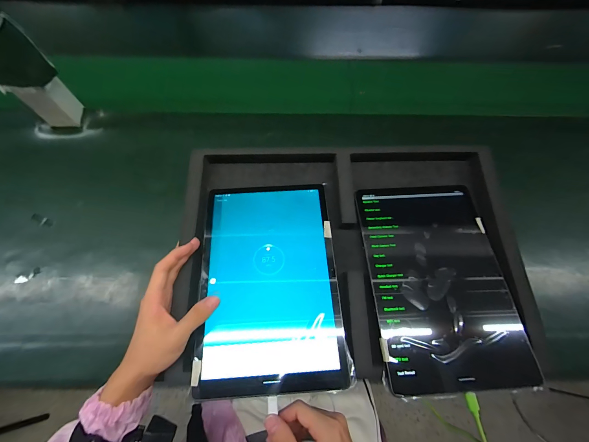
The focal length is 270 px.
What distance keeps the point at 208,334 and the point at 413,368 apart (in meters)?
0.229

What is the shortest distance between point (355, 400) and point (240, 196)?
0.379m

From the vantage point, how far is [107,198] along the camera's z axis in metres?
0.398

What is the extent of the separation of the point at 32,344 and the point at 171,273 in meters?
0.199

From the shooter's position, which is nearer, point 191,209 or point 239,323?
point 239,323

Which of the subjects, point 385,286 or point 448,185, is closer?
point 385,286

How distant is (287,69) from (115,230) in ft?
1.311

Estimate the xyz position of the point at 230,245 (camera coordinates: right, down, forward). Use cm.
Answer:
(-8.3, 3.2, 35.2)

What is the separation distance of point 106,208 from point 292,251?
27.9cm

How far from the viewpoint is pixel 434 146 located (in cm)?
40.9

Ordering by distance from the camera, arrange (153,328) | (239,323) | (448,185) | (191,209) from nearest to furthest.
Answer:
(153,328), (239,323), (191,209), (448,185)

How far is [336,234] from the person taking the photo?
36.1 cm

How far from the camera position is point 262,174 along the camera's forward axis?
404 millimetres

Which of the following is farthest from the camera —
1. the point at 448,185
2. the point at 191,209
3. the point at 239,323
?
the point at 448,185

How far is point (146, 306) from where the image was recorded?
11.32 inches

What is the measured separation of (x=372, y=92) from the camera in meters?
0.501

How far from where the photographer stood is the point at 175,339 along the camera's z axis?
270 millimetres

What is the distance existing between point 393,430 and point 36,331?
1044 millimetres

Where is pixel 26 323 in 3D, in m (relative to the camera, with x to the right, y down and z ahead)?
(-0.335, 0.129, 0.340)

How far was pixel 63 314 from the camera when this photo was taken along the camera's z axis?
0.342 meters

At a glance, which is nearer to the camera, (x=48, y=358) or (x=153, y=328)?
(x=153, y=328)

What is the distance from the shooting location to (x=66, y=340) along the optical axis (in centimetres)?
33.2

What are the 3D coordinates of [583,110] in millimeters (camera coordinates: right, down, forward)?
(474, -182, 445)
